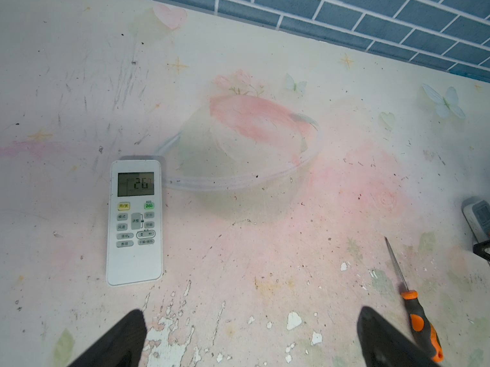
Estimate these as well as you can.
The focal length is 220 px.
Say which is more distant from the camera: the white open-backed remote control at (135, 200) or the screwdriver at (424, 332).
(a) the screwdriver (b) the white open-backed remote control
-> (a) the screwdriver
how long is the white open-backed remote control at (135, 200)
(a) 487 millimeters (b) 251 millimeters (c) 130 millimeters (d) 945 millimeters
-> (c) 130 millimeters
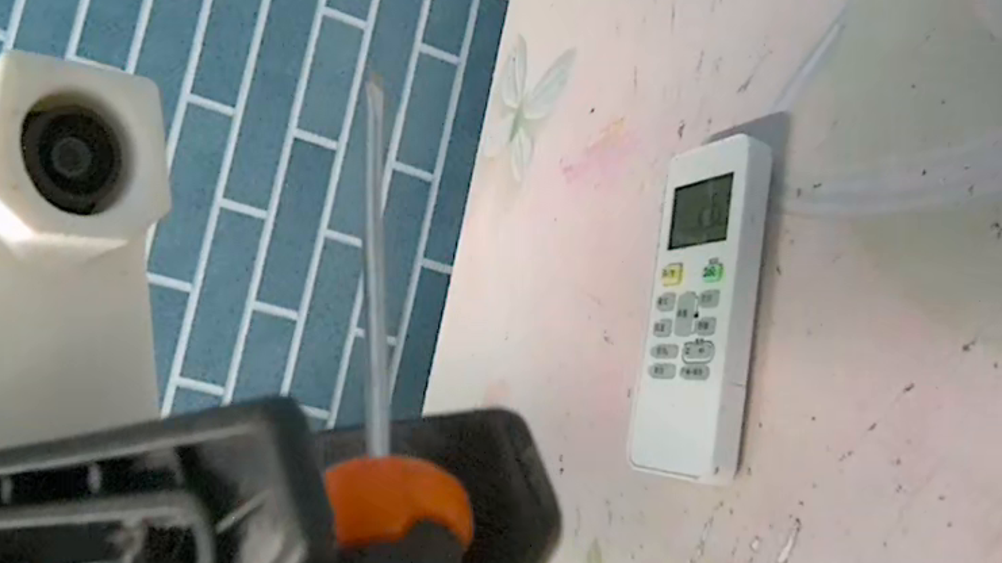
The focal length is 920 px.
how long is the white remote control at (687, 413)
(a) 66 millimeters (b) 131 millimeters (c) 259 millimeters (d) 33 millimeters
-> (b) 131 millimeters
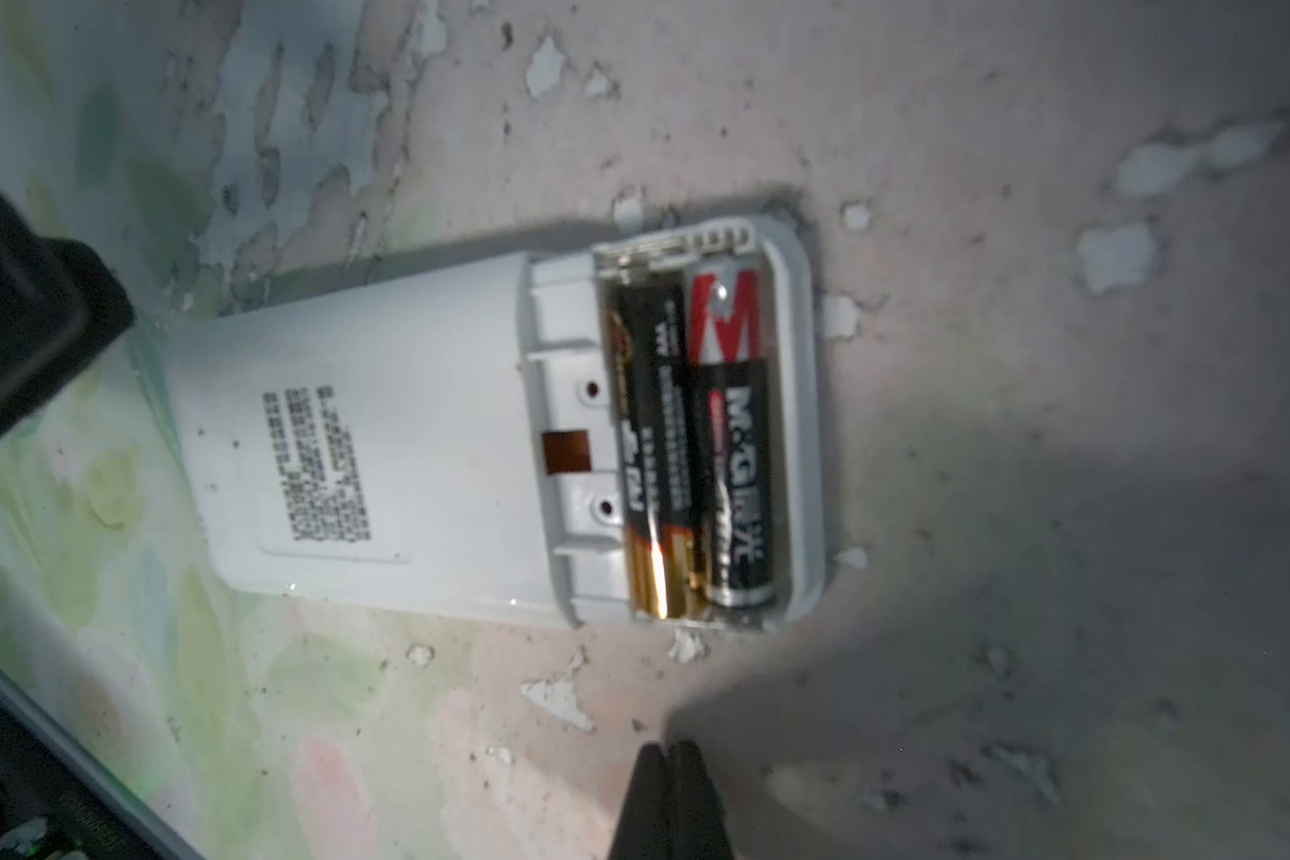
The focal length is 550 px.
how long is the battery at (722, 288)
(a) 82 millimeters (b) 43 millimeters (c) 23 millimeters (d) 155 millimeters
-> (b) 43 millimeters
